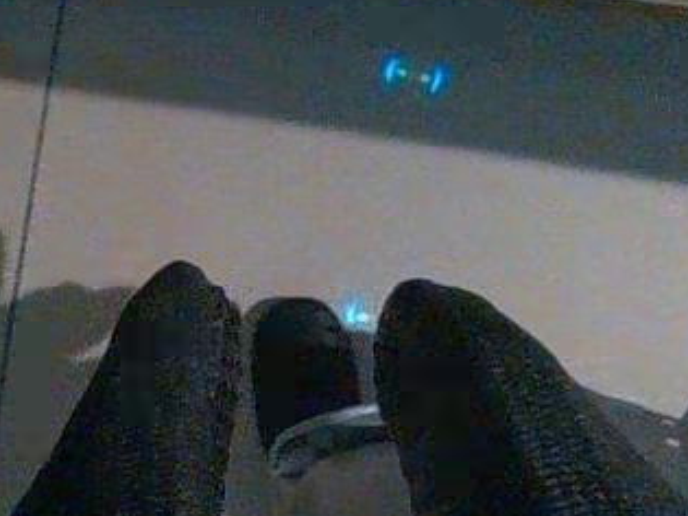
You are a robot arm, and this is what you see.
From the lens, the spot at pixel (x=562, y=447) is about 7.1cm away.
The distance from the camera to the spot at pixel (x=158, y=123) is 58.6cm.
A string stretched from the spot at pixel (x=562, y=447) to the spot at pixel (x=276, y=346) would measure 50.8cm.
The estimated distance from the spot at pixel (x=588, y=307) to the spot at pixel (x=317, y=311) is 17.6cm.
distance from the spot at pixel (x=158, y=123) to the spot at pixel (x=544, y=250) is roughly 26.8cm
